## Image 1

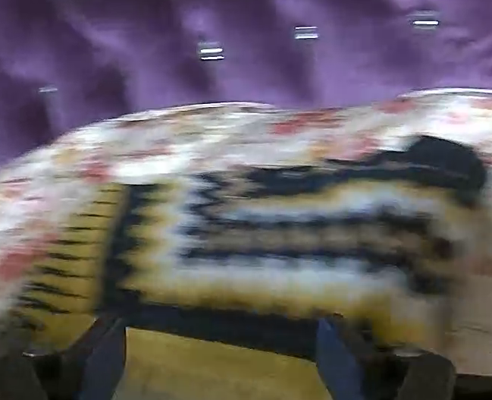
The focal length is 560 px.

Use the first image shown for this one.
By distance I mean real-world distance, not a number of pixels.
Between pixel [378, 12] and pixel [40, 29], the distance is 31.6cm.
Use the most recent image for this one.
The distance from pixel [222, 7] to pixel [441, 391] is 40.8cm.
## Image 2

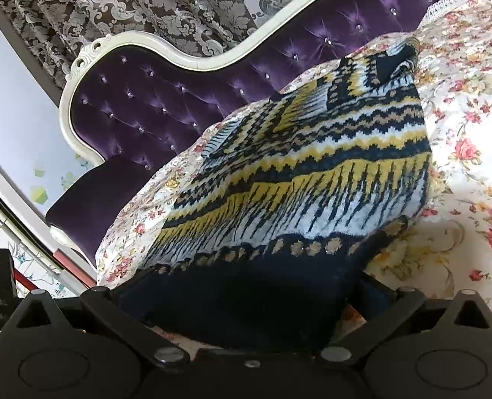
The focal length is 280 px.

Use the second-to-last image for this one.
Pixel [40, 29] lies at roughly 49.8cm from the camera.
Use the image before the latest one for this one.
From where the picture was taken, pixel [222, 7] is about 44.1cm away.
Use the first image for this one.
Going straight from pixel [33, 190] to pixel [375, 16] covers 30.3cm.
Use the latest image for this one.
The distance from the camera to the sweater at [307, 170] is 25.2cm.
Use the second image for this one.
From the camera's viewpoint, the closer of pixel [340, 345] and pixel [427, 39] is pixel [340, 345].
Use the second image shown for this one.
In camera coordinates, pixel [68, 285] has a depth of 100.5cm.
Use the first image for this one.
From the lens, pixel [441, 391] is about 8.1cm away.
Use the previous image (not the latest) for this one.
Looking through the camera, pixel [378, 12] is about 38.2cm away.
